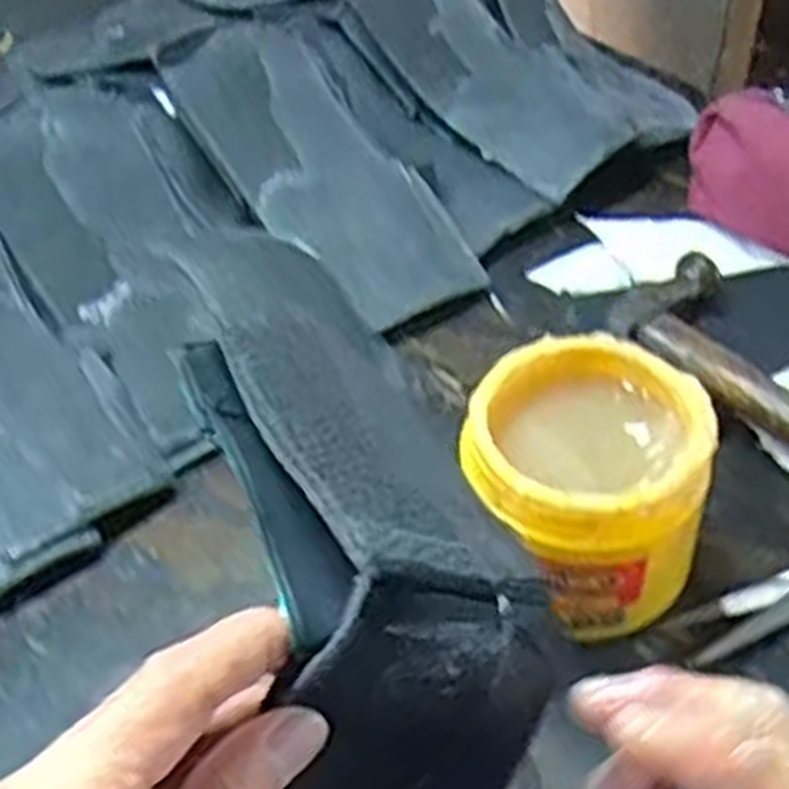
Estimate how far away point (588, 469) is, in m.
0.410
